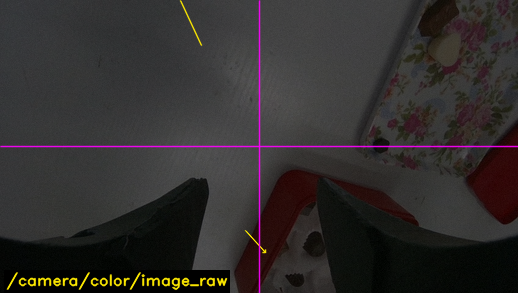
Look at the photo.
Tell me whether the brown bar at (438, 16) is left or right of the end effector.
right
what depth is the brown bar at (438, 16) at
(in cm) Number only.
26
